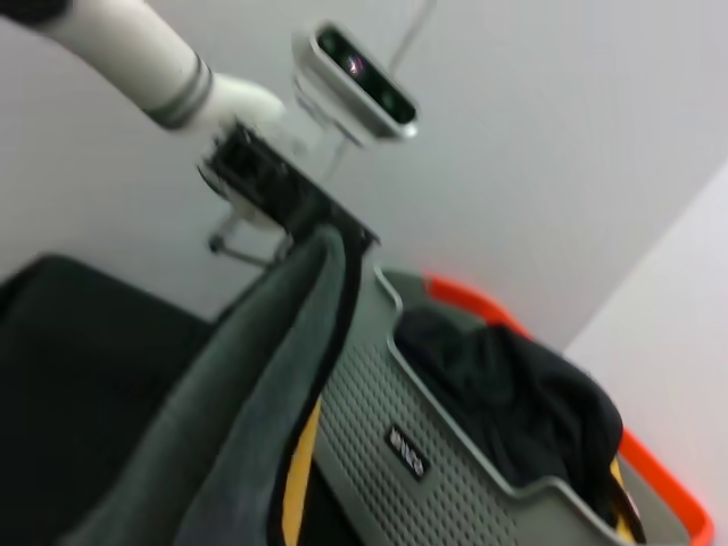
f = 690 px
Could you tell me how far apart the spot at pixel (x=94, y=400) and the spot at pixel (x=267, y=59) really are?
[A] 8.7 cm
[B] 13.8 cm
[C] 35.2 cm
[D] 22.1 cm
[C]
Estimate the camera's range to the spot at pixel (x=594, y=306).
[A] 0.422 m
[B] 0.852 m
[B]
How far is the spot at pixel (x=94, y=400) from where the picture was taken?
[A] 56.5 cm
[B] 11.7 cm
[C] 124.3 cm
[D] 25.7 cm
[A]
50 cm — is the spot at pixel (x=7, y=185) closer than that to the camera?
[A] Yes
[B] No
[B]
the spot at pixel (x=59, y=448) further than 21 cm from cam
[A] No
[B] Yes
[B]
